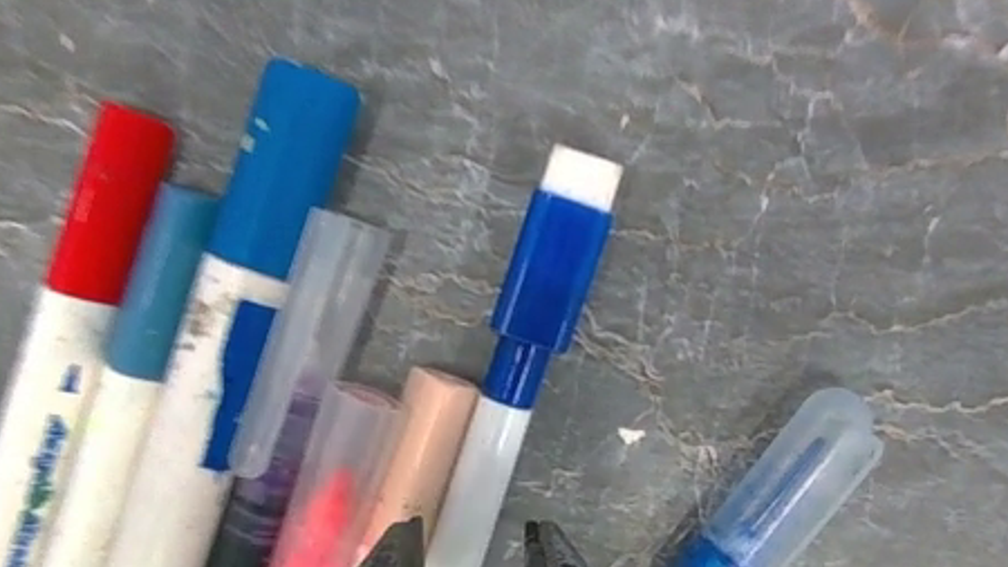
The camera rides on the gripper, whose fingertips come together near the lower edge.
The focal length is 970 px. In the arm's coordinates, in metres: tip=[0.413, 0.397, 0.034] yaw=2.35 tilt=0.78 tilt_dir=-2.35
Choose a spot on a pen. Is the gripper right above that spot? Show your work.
Pen: pixel (131, 142)
Spot straight below the gripper: (476, 527)
Offset right in the image: about -0.053 m
Offset up in the image: about 0.060 m
Image right, in the arm's axes = (cos(yaw), sin(yaw)) = (cos(2.35), sin(2.35)) = (-0.703, 0.711)
Image up, in the arm's axes = (-sin(yaw), cos(yaw)) = (-0.711, -0.703)
Move = offset right * image right + offset up * image up = -0.053 * (-0.703, 0.711) + 0.060 * (-0.711, -0.703) = (-0.005, -0.080) m
New position = tip + move = (0.413, 0.397) + (-0.005, -0.080) = (0.408, 0.317) m
Length of the move = sqrt((-0.005)^2 + (-0.080)^2) = 0.080 m
Lined up (within 0.02 m)? 0.080 >= 0.02, so no
